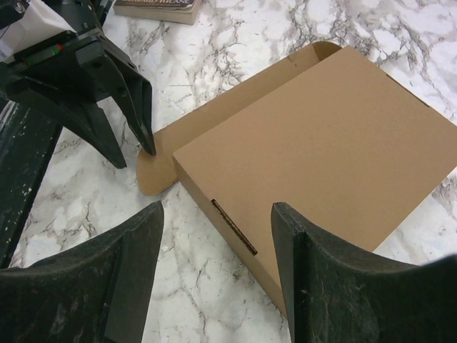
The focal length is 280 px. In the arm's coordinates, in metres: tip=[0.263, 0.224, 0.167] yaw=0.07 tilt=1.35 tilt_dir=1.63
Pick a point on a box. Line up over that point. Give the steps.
Box: pixel (321, 135)
Where the gripper would land: (212, 260)
Offset right in the picture: about 0.107 m
Offset up in the picture: about 0.111 m
Picture right, in the arm's axes = (cos(yaw), sin(yaw)) = (cos(0.07), sin(0.07)) = (0.998, 0.070)
Picture up, in the arm's axes = (-sin(yaw), cos(yaw)) = (-0.070, 0.998)
Move = offset right * picture right + offset up * picture up = 0.107 * (0.998, 0.070) + 0.111 * (-0.070, 0.998) = (0.099, 0.118) m
New position = tip + move = (0.263, 0.224) + (0.099, 0.118) = (0.362, 0.342) m
Distance to move = sqrt(0.099^2 + 0.118^2) = 0.154 m
Lined up already (within 0.02 m)? 0.154 >= 0.02, so no
